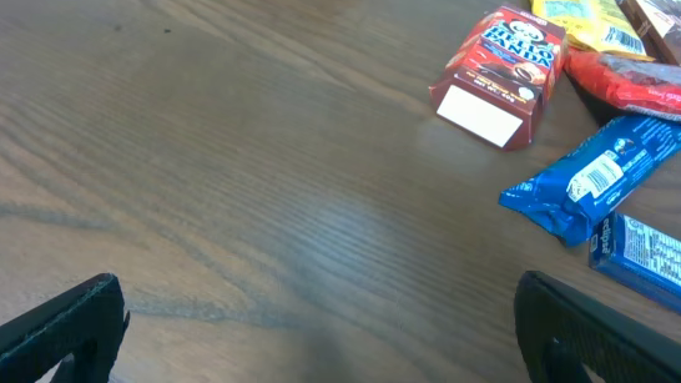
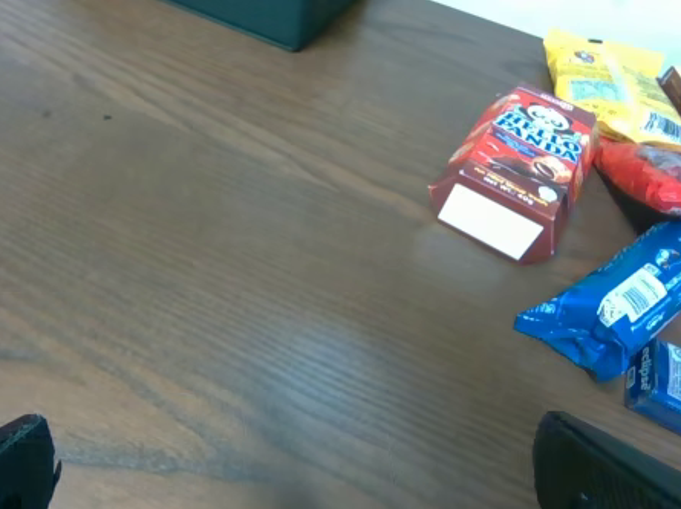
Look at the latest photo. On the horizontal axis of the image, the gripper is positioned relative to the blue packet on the left.
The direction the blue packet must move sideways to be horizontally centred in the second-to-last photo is left.
